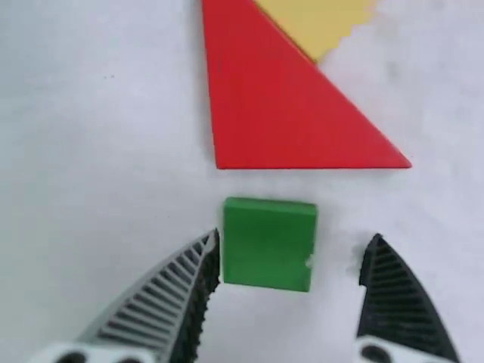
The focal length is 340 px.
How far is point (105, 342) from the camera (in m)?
0.08
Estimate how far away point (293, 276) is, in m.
0.14
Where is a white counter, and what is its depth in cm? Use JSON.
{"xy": [91, 151], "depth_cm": 13.4}
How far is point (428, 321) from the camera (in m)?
0.09
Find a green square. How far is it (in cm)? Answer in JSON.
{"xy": [268, 243], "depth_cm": 13.0}
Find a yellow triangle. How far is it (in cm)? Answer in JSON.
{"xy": [318, 23], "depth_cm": 10.1}
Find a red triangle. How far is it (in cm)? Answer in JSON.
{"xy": [280, 106], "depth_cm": 11.2}
